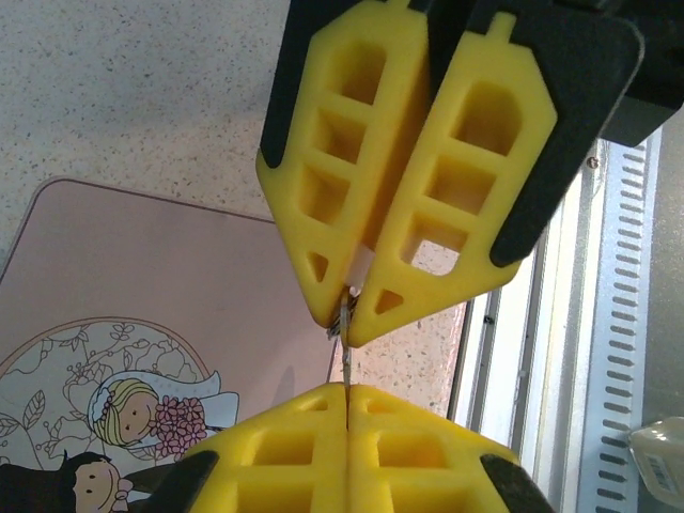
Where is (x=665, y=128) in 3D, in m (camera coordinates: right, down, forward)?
(0.270, -0.106, 0.344)

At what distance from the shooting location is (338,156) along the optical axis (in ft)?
0.293

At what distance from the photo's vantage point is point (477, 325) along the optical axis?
297 millimetres

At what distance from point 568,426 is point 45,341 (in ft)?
1.048

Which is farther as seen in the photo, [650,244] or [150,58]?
[150,58]

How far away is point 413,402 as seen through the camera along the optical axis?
11.08 inches

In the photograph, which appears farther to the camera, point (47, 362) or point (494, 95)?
point (47, 362)

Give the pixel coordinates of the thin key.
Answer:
(345, 353)

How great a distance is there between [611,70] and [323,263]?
0.196 feet

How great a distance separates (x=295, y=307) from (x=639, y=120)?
0.518 ft

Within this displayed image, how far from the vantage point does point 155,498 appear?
0.174ft

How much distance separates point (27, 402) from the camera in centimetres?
19.4

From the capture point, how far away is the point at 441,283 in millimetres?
78

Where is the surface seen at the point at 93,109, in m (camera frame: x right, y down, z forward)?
(-0.199, -0.117, 0.329)

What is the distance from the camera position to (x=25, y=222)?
21.7 cm

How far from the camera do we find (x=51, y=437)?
191mm

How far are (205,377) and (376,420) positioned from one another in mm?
151

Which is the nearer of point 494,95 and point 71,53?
point 494,95
